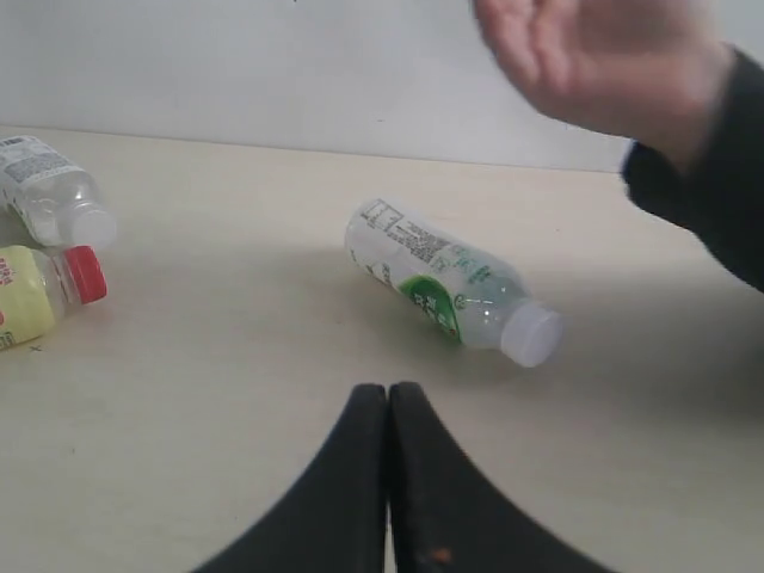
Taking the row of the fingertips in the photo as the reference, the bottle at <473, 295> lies above it.
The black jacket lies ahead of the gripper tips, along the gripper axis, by 19.2 centimeters.
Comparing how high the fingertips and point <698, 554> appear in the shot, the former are higher.
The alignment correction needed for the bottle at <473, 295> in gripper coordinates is 5.8 centimeters right and 6.8 centimeters down.
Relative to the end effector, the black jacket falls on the right.
